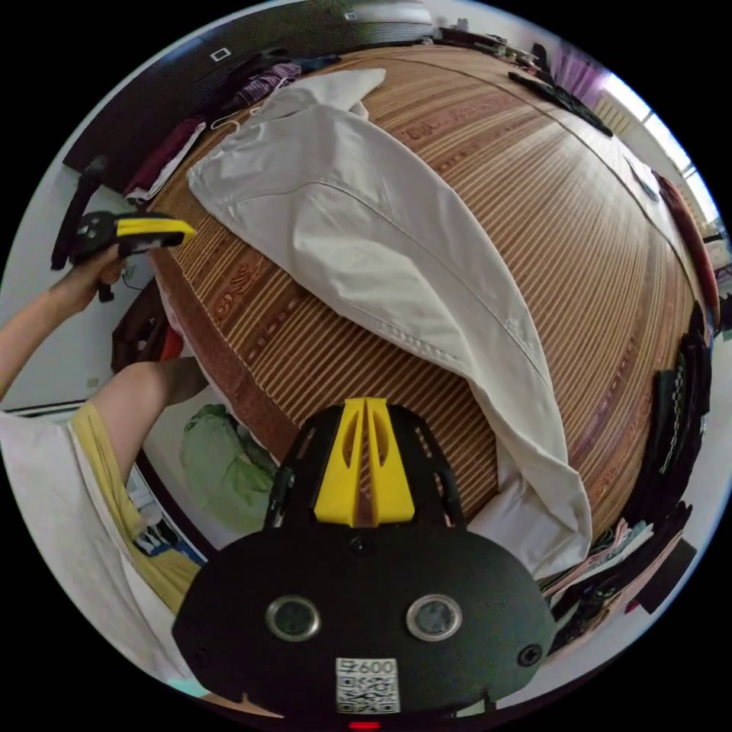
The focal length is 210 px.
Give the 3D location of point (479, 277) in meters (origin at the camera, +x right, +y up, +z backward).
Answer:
(0.130, 0.107, -0.205)

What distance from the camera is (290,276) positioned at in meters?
0.24

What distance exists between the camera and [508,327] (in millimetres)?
203

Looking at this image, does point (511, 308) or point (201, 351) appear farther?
point (201, 351)

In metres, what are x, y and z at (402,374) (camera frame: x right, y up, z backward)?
(0.043, 0.000, -0.234)

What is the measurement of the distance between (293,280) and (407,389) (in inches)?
7.43

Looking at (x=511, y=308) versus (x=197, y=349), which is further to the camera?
(x=197, y=349)

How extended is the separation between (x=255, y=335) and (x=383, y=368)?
0.17 meters

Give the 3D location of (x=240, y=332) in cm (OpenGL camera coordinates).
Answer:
(-16.6, 5.6, -25.7)

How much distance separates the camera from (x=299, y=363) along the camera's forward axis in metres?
0.25

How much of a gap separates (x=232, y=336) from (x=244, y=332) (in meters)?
0.02

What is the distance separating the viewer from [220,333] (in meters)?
0.26

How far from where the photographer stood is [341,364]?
0.796ft

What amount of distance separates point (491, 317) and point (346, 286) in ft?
0.53

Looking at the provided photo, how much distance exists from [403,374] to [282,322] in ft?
0.52

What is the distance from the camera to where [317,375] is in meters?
0.25

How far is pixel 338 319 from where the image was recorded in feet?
0.78

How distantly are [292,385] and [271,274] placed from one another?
148mm

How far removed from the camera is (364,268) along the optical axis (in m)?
0.20

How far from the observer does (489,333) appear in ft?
0.70
